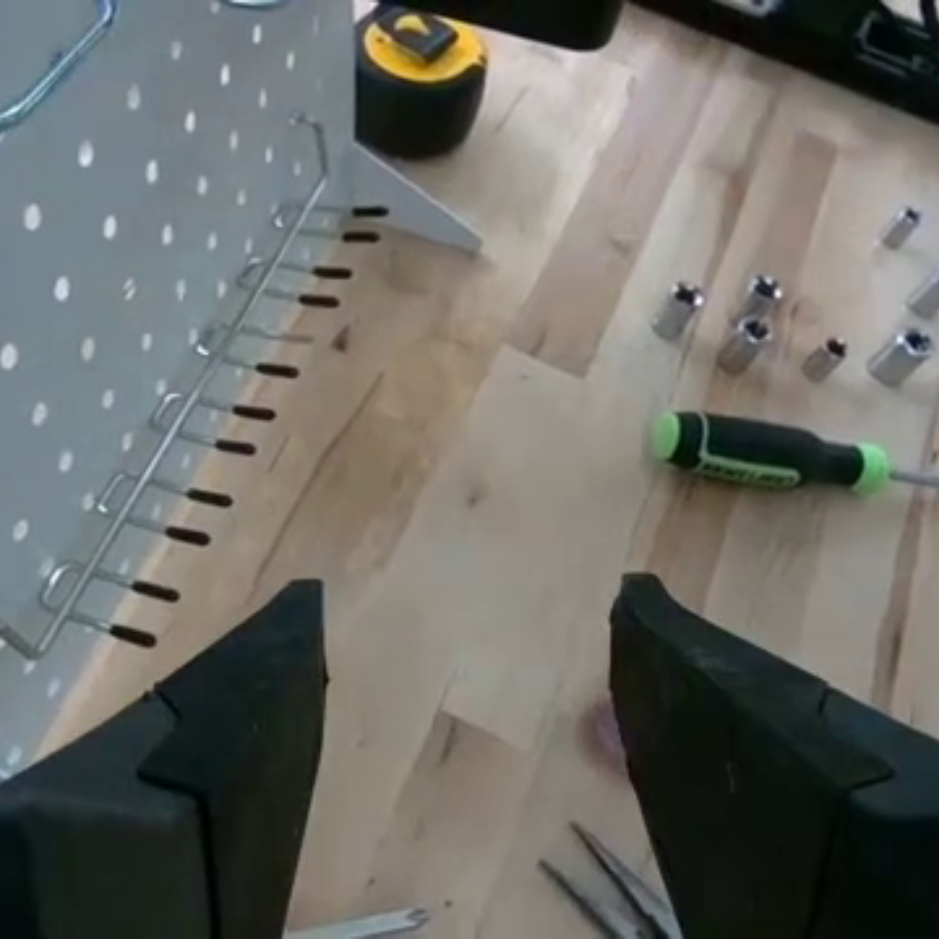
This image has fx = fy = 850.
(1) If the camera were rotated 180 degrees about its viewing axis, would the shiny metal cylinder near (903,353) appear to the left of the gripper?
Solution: Yes
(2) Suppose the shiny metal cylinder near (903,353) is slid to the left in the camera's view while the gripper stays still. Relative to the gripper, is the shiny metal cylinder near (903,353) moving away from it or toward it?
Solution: Toward it
